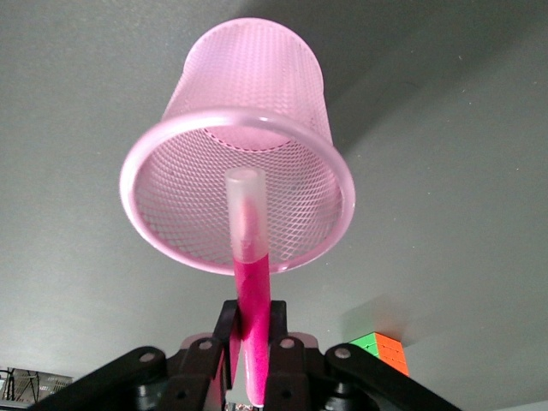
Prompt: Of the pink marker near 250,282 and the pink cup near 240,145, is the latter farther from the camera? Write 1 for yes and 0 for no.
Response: 1

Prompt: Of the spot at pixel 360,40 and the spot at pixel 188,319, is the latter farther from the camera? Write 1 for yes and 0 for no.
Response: 1

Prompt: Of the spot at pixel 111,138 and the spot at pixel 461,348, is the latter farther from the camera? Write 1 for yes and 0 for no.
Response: 1

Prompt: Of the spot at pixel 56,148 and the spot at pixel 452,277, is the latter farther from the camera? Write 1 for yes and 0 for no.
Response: 1

